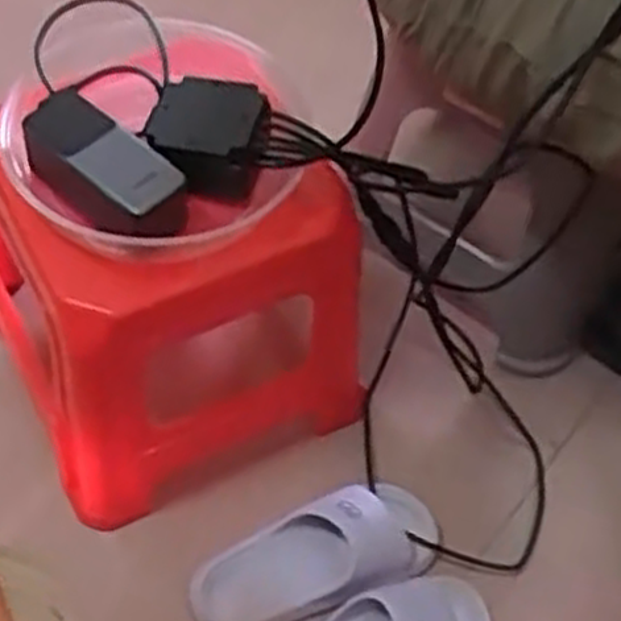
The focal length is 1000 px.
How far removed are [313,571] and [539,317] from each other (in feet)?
1.165

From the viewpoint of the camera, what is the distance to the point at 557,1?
2.556 ft

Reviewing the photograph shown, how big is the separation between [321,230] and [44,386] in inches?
10.40

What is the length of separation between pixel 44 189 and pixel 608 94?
38.6 centimetres

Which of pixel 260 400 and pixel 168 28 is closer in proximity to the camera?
pixel 168 28

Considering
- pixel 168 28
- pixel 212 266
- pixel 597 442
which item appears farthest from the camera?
pixel 597 442

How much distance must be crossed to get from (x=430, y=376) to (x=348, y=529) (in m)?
0.218

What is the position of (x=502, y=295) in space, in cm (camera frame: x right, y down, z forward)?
(18.3, -1.2, 98.6)

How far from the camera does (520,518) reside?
1.014m

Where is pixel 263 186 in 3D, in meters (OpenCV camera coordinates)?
(-0.036, -0.091, 0.751)

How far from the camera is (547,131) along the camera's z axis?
74.3cm

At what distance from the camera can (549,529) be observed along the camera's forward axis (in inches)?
43.51

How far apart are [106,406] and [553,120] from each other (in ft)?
1.240

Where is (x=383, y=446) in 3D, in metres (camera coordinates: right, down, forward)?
(0.077, 0.144, 1.062)

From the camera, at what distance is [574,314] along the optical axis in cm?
105.4

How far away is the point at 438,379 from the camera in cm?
102.4

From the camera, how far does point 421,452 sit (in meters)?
1.047

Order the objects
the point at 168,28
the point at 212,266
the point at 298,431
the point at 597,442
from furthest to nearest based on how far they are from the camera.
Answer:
the point at 597,442
the point at 298,431
the point at 168,28
the point at 212,266

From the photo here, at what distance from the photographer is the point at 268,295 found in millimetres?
773

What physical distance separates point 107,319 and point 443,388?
436 millimetres

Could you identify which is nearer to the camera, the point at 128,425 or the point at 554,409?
the point at 128,425

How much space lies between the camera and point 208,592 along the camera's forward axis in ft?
2.746

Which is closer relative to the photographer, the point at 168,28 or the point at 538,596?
the point at 168,28
